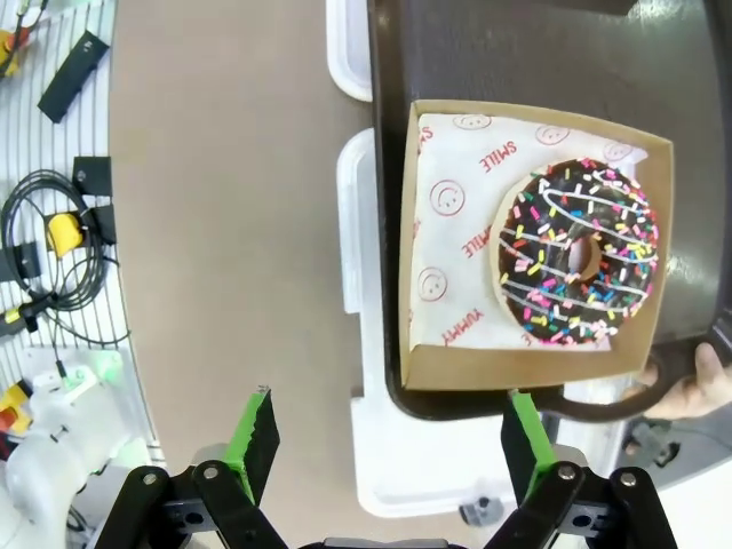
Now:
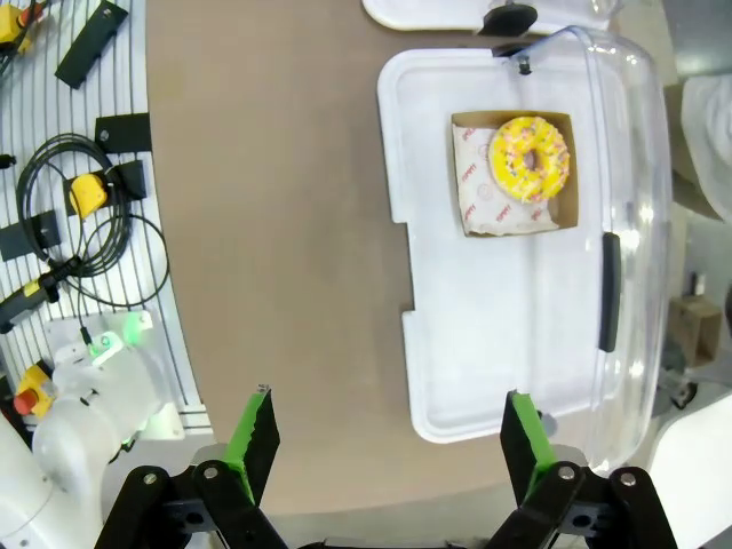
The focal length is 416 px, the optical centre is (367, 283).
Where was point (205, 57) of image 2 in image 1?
[165, 120]
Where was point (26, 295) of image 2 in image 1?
[8, 321]
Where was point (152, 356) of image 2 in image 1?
[123, 392]
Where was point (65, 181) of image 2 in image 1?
[44, 217]
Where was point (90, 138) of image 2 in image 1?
[68, 178]
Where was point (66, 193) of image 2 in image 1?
[45, 229]
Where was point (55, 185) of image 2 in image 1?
[36, 218]
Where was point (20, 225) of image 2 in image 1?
[3, 251]
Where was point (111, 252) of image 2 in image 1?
[87, 290]
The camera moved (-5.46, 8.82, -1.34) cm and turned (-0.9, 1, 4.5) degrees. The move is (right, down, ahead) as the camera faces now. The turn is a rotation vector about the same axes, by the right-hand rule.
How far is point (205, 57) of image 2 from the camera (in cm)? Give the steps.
In image 1: (165, 120)
Lens distortion: too large to triangulate
Estimated depth ≈ 38.7 cm
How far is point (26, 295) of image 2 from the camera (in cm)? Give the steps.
In image 1: (8, 321)
Lens distortion: too large to triangulate
Estimated depth ≈ 52.7 cm
